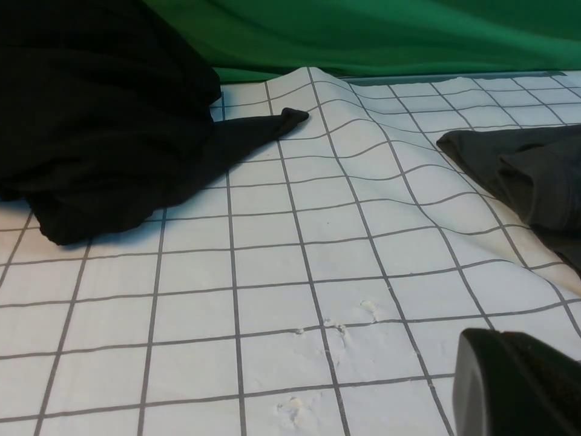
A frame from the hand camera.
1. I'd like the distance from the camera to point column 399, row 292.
0.336 metres
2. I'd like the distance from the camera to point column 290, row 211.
0.407 metres
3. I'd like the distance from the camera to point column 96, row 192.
0.362 metres
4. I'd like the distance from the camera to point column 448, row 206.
0.415 metres
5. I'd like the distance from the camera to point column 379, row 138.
0.498 metres
